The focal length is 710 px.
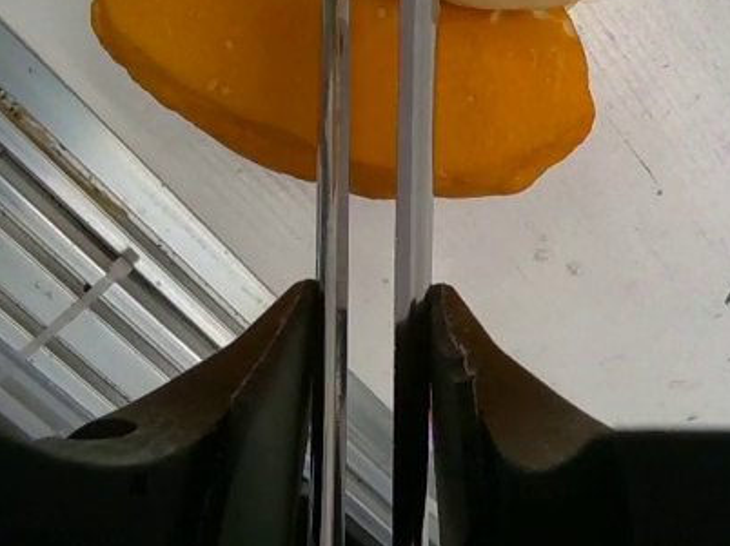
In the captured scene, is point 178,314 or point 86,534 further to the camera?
point 178,314

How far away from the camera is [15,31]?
27.2 centimetres

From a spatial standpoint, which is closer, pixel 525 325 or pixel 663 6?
pixel 663 6

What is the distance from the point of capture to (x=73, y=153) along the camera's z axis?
0.296 meters

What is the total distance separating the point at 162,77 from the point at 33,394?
0.199m

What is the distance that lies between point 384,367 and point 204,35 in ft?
0.584

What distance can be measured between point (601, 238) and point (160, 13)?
197 mm

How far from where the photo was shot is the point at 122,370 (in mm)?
335

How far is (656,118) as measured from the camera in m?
0.279

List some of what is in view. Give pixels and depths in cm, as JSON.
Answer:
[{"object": "orange loaf", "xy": [249, 28], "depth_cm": 20.1}]

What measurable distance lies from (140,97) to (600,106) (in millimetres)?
183

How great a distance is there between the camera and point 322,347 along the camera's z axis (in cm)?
14.4

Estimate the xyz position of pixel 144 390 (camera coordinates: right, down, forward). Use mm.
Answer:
(-102, 54, 339)

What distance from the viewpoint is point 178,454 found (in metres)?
0.063

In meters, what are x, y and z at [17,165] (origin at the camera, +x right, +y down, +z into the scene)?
(-0.144, -0.045, 0.299)

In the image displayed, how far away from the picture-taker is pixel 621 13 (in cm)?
26.2

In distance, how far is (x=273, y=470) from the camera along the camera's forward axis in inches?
3.76

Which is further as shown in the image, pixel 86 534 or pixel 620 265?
pixel 620 265
